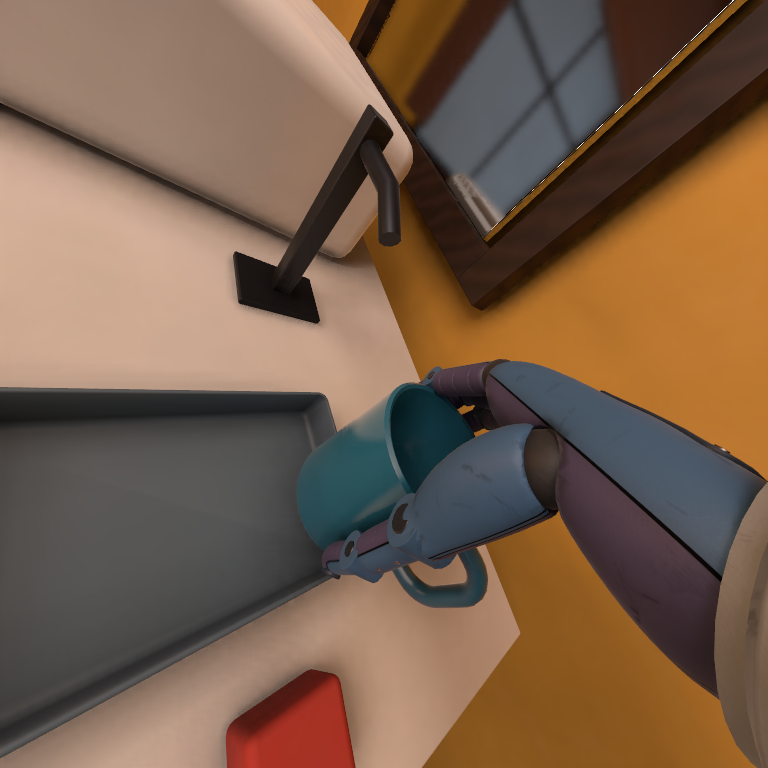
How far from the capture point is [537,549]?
1.342 feet

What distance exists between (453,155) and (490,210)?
0.522 ft

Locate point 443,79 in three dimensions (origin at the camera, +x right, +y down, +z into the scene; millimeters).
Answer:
(116, -594, 558)

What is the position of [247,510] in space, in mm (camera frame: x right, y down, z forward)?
(-93, 86, 194)

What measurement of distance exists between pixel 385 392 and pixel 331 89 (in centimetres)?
30.6

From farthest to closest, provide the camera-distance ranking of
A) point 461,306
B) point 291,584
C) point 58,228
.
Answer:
point 461,306 > point 58,228 > point 291,584

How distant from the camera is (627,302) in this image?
1.181 feet

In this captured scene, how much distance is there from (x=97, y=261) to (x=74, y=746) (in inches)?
10.83

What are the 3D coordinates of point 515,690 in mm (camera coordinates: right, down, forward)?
(190, 444, 414)

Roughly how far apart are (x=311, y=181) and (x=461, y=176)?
316mm

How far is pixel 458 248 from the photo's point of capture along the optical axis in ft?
1.563

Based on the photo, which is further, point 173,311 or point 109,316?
point 173,311

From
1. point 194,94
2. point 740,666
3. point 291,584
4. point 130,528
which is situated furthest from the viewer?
point 194,94

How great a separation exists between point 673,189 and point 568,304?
157 millimetres

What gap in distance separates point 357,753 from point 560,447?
0.769 ft

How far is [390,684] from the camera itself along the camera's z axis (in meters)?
0.201

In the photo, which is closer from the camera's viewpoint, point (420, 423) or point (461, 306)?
point (420, 423)

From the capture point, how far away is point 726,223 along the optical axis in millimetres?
306

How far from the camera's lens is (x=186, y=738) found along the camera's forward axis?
13.4cm

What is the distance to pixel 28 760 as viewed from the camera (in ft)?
0.356

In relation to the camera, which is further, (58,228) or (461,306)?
(461,306)

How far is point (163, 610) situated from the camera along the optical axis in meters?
0.147

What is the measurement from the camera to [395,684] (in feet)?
0.666
